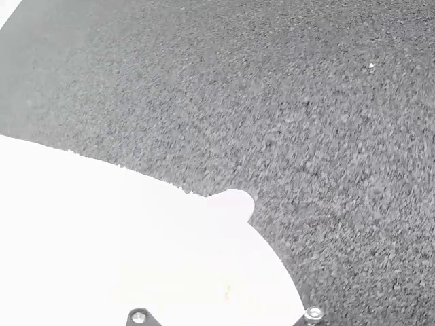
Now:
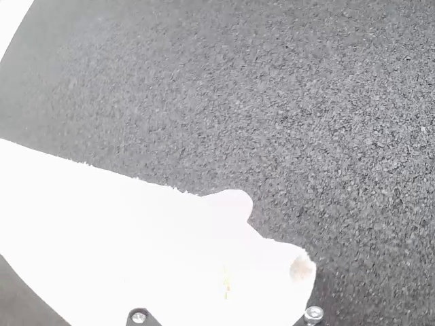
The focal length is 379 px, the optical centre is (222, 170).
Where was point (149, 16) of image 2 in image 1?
[72, 118]
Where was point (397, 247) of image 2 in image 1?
out of view
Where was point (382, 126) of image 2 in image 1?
out of view
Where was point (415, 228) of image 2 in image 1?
out of view
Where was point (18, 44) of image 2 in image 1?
out of view
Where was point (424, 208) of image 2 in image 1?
out of view
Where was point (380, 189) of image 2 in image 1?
out of view
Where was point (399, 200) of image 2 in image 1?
out of view
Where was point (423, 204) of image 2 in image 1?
out of view
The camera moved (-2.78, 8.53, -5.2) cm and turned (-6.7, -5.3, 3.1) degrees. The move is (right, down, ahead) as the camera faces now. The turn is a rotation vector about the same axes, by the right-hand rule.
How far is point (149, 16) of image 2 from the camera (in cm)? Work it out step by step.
Match in image 1: (72, 118)
Lens distortion: too large to triangulate
Depth by eye ~ 35.1 cm
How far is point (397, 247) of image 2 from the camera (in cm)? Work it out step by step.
Match in image 1: out of view, so can't triangulate
Depth by eye ~ 17.1 cm
